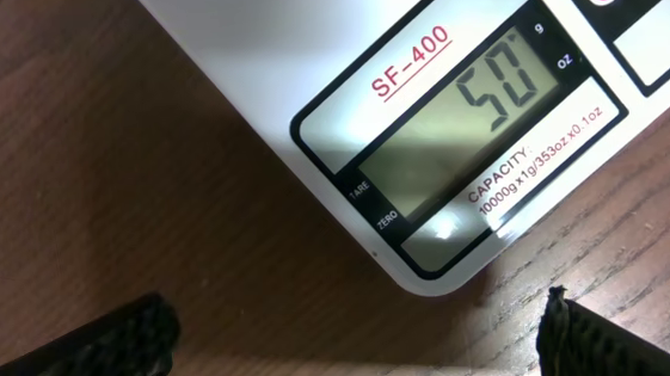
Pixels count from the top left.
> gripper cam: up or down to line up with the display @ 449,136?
up
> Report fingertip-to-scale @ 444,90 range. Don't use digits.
six centimetres
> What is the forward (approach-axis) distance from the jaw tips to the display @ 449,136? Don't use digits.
two centimetres
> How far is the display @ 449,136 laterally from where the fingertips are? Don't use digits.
right by two centimetres
